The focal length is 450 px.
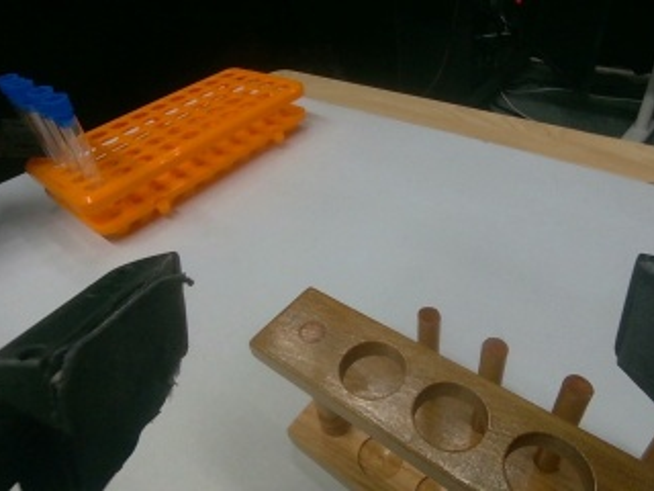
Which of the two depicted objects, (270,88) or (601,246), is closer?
(601,246)

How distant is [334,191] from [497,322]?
0.185 metres

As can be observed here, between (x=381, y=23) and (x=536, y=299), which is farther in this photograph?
(x=381, y=23)

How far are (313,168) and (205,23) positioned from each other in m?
1.130

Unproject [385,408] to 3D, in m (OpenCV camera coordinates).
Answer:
(0.019, 0.051, 0.138)

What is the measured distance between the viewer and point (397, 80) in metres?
1.570

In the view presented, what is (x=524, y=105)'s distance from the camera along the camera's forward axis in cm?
176.1

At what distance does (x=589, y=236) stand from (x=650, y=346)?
25.7cm

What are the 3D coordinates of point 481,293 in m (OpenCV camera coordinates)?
(0.098, 0.030, 0.275)

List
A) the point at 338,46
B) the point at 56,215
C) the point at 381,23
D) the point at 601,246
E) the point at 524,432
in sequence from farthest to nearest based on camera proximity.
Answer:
the point at 338,46 → the point at 381,23 → the point at 56,215 → the point at 601,246 → the point at 524,432

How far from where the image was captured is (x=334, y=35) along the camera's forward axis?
5.088 ft

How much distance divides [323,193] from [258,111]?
11.0 cm

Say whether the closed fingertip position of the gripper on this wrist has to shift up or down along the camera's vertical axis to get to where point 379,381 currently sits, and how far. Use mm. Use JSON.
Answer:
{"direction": "down", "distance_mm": 41}

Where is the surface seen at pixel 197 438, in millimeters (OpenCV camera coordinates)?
(-67, 100, 234)

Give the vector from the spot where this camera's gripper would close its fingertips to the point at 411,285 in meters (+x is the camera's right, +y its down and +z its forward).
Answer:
(0.040, 0.020, 0.178)

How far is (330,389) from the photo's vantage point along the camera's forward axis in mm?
147

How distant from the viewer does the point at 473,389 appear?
0.138 meters

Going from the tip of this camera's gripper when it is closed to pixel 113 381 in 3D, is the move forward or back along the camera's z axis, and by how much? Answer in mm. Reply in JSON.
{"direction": "back", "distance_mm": 45}

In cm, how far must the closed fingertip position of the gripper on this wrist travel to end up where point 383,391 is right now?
5.6

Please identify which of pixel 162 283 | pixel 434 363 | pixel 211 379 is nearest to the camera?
pixel 162 283

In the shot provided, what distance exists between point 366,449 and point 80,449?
16.2cm

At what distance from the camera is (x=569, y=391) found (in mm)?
145

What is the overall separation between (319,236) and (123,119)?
25.1cm

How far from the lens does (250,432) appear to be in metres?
0.232

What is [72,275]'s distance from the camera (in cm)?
35.4

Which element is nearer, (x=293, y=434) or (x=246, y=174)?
(x=293, y=434)

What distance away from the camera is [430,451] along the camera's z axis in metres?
0.126
